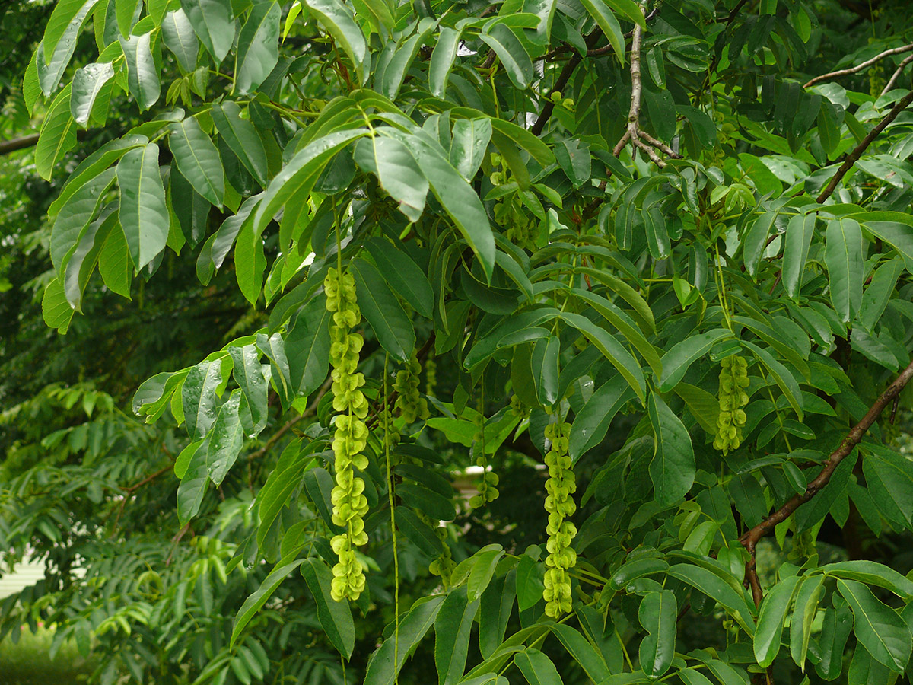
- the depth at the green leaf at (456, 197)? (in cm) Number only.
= 83.0
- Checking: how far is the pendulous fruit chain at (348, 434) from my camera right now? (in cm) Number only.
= 95.7
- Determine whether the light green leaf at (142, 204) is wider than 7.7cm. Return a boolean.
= false
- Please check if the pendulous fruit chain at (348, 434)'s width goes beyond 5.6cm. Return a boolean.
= false
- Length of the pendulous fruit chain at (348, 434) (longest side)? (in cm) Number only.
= 26.8
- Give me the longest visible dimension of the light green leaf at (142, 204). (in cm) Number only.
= 9.6
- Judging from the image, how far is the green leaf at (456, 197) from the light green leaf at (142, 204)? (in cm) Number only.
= 28.6
